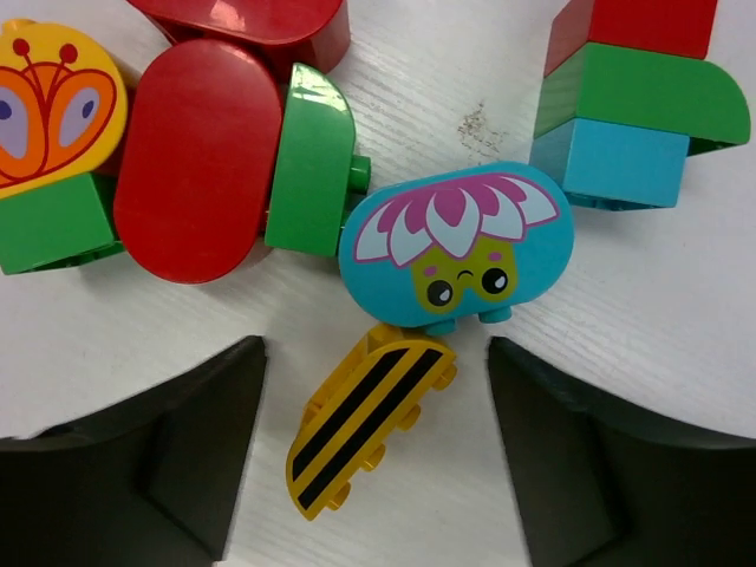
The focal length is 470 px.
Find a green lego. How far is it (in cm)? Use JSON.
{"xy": [319, 171], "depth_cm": 11.9}
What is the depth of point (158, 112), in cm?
11.7
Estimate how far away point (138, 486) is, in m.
0.073
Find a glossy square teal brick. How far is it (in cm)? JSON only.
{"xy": [607, 165], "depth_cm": 12.1}
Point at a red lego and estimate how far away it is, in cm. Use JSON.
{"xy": [663, 26], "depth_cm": 11.7}
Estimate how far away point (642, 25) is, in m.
0.117
